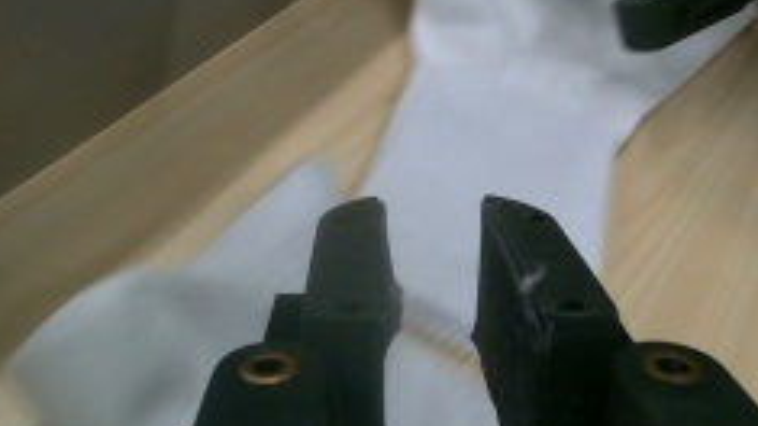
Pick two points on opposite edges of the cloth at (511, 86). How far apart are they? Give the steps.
True span ~ 8.1 cm
Edge pixels: (411, 26), (618, 151)
Span in the image = sqrt((618 - 411)**2 + (151 - 26)**2) = 242 px
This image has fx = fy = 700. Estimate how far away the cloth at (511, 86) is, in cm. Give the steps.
Depth = focal length * true span / span in the image = 700 * 8.1 / 242 = 23.4 cm
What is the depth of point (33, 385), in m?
0.144
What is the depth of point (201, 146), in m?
0.190
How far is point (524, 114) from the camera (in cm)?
22.9
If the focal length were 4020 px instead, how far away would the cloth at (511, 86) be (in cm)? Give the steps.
Depth = focal length * true span / span in the image = 4020 * 8.1 / 242 = 134.6 cm
